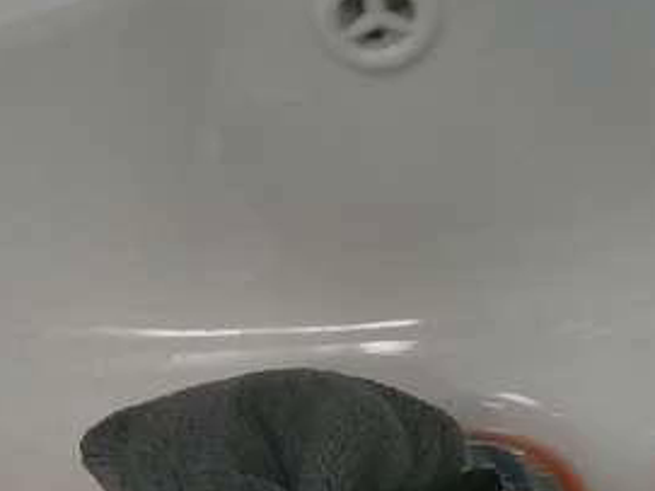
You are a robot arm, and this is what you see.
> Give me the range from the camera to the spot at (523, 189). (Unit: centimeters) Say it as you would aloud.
twenty-five centimetres
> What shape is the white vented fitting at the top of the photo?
The white vented fitting is round.
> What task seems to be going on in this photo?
A cloth seems to be being handled in a sink or basin, perhaps to wash it or pick it up.
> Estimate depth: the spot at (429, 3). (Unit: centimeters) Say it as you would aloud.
twenty-three centimetres
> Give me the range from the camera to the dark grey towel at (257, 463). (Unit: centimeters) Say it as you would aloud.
twenty-one centimetres
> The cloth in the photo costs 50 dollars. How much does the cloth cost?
The cloth costs 50 dollars.
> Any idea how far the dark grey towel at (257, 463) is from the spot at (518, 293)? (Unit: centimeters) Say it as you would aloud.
nine centimetres
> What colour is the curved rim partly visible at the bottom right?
The curved rim is orange.
